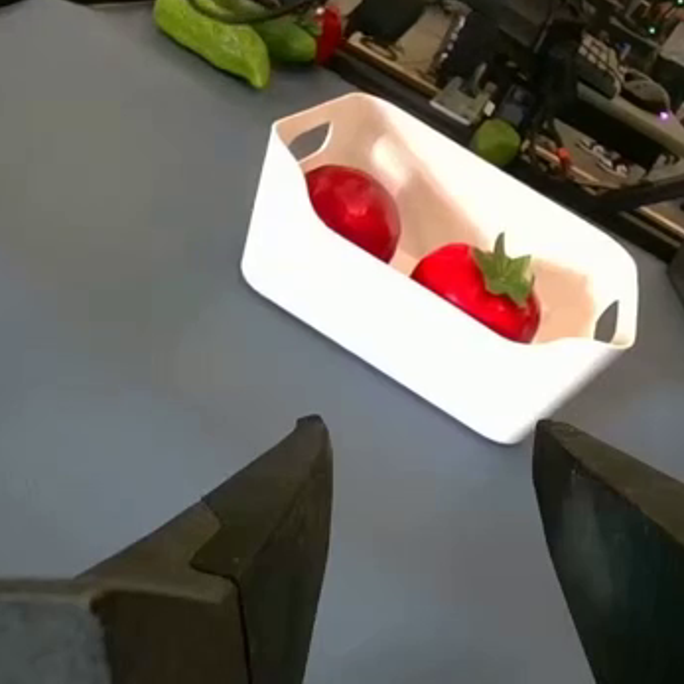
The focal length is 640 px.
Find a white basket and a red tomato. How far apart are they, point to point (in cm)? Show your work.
White basket: pixel (493, 379), depth ~ 29.3 cm
Red tomato: pixel (479, 278), depth ~ 32.7 cm
Offset across the image ~ 4.9 cm
Depth offset = 32.7 - 29.3 = 3.4 cm
Total distance = sqrt(offset across the image**2 + depth offset**2) = sqrt(4.9**2 + 3.4**2) = 6.0 cm
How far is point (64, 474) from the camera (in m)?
0.206
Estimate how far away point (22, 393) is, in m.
0.221
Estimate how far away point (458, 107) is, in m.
0.731
